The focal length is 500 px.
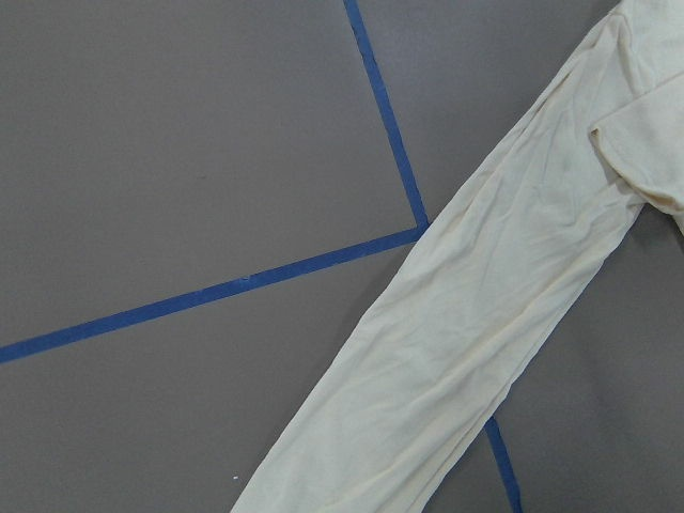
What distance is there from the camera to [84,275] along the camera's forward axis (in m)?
0.321

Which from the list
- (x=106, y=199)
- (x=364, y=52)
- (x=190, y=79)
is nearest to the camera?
(x=106, y=199)

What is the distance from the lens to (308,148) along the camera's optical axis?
1.177 ft

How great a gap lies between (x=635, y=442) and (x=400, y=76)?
324mm

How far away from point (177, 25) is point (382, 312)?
252 millimetres

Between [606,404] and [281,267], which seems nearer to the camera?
[281,267]

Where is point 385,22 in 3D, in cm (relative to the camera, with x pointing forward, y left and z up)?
(38.5, -3.3, 18.3)

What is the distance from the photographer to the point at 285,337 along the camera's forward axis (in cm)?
33.6

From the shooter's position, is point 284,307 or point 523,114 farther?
point 523,114

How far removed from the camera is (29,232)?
319mm

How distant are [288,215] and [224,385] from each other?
0.400 feet

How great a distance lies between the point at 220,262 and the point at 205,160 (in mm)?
72

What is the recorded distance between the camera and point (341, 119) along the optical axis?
36.6 cm

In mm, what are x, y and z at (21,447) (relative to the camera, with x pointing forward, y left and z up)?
(300, 195, -114)

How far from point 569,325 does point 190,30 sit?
0.351 metres

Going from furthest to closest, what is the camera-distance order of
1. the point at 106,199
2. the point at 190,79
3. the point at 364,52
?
the point at 364,52
the point at 190,79
the point at 106,199

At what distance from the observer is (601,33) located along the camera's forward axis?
406mm

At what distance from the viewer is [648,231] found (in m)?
0.394

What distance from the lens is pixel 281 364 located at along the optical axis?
333mm

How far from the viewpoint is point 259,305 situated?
1.103 ft

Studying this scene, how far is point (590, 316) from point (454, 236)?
0.401ft

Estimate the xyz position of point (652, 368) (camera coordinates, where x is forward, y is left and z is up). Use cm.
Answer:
(37.6, -23.5, -8.2)

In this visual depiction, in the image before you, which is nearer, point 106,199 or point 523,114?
point 106,199
